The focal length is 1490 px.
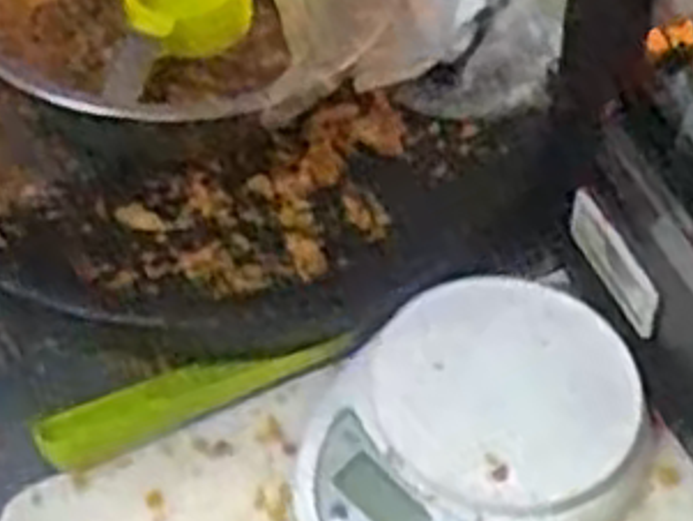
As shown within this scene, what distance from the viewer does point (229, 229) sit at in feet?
2.198

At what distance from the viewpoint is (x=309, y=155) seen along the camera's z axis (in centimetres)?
70.5

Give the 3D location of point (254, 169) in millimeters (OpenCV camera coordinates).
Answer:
(-43, -43, 698)

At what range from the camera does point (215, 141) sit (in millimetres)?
687

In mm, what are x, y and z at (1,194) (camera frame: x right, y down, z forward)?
(-157, -30, 672)

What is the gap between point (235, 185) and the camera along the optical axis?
2.242 feet

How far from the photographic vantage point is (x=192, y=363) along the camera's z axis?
2.094 ft

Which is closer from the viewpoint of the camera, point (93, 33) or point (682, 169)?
point (682, 169)

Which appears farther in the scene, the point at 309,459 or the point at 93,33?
the point at 93,33

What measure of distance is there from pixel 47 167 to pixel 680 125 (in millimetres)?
285

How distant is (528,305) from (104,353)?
0.181 m

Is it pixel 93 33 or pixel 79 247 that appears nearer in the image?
pixel 79 247

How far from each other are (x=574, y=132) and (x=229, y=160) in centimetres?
16.7

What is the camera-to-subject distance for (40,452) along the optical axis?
0.615 m

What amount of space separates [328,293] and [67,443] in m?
0.128

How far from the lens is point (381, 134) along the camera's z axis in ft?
2.336

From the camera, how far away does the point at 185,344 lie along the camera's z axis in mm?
642

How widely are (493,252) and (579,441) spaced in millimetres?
92

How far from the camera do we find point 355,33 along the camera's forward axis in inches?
25.67

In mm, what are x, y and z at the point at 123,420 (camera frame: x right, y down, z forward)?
(-94, 67, 627)

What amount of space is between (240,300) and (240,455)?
0.223ft
